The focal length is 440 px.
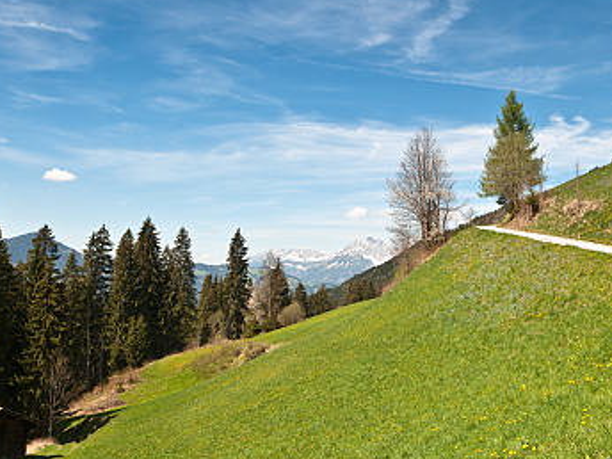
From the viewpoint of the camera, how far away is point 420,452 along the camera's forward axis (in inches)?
483

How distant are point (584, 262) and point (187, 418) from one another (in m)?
26.6

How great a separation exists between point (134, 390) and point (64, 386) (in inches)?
377

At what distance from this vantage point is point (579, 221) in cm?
3380

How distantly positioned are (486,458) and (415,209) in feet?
135

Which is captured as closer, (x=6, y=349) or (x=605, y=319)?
(x=605, y=319)

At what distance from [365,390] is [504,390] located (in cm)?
759

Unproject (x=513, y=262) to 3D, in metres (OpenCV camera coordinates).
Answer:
(12.81, 2.04, 25.67)

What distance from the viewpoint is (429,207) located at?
160ft

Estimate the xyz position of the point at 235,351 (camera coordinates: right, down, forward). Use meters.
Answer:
(-8.11, 15.00, 55.77)

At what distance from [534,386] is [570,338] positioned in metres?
3.50

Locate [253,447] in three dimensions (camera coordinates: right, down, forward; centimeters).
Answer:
(-209, 943, 1955)

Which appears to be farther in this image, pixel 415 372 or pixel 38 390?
pixel 38 390

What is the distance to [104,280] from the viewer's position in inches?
3181

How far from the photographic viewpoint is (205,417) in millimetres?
29253

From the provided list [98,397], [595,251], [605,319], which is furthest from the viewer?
[98,397]

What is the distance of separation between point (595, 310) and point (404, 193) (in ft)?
112

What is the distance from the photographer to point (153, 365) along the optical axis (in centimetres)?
6740

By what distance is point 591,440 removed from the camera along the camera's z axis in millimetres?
7802

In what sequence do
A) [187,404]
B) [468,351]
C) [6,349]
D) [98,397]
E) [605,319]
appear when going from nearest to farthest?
[605,319] < [468,351] < [187,404] < [6,349] < [98,397]

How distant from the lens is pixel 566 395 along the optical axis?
1145 centimetres

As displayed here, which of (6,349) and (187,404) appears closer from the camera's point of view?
(187,404)

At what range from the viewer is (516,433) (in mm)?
10612
